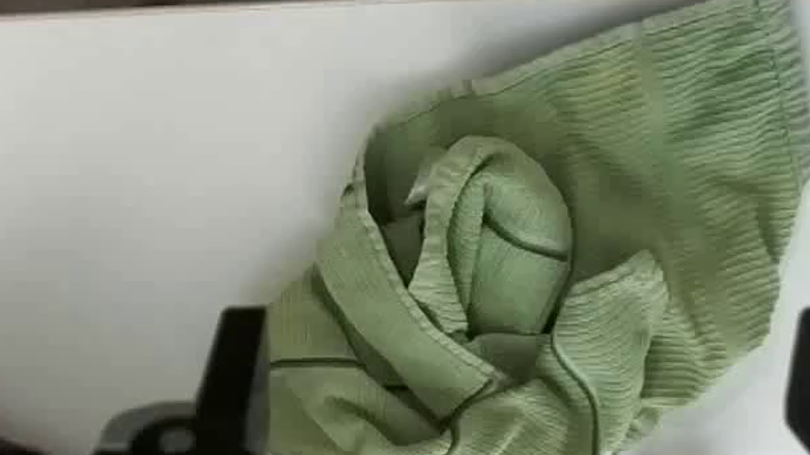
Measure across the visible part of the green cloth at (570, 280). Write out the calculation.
True size ≈ 20.2 cm
Endpoints: (427, 98), (672, 408)
Size in the image = √((672 - 427)² + (408 - 98)²) = 395 px
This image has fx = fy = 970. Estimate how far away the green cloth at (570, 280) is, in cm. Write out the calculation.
Distance from the camera = focal length · true size / size in the image = 970 · 20.2 / 395 = 49.6 cm
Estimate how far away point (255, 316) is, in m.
0.149
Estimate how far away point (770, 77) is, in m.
0.458
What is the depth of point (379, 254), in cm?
46.2
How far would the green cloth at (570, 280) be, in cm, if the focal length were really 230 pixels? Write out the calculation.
Distance from the camera = focal length · true size / size in the image = 230 · 20.2 / 395 = 11.8 cm
